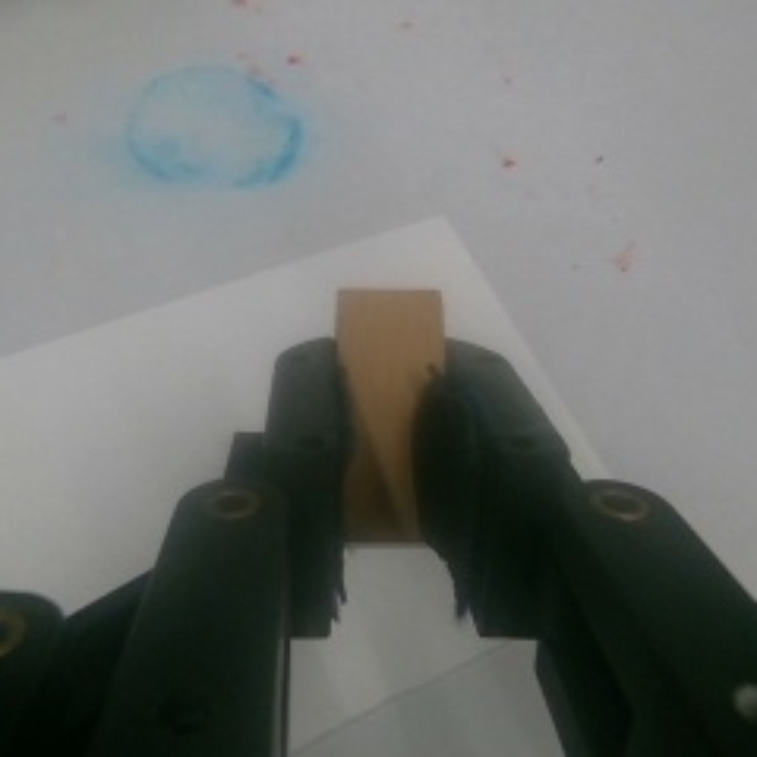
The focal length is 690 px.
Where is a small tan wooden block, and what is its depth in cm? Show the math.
Pixel: (389, 323)
Opposite edges: (391, 291), (391, 540)
Apparent size = 540 − 291 = 249 px
Physical size ≈ 4.0 cm
Depth = focal length × physical size ÷ apparent size = 690 × 4.0 ÷ 249 = 11.1 cm
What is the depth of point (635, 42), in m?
0.23
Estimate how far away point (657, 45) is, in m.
0.23
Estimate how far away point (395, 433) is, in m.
0.10
